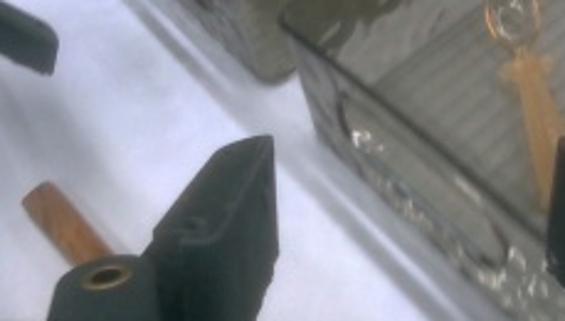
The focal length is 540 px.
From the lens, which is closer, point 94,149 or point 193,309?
point 193,309

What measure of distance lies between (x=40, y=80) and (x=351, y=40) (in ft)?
0.622

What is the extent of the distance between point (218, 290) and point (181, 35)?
0.273 metres

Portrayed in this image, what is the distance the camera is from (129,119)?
0.976ft

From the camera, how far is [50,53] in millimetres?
257

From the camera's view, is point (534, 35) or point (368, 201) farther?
point (534, 35)

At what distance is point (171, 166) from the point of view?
275 millimetres

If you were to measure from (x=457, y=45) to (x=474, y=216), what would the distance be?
0.128m

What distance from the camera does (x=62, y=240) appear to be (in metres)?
0.254

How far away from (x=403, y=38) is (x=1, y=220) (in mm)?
214

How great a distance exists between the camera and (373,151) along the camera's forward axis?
20.8cm

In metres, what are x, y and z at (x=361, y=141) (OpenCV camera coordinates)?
(0.032, -0.007, 0.213)

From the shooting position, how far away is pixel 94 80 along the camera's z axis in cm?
32.0

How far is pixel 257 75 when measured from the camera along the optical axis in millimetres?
286

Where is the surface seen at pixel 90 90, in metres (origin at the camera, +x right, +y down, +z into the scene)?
(-0.105, -0.039, 0.315)

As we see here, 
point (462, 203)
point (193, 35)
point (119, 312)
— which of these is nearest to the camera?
point (119, 312)

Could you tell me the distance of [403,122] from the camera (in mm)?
168

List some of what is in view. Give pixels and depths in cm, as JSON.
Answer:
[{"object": "wooden-handled spoon", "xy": [526, 90], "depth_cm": 23.9}]
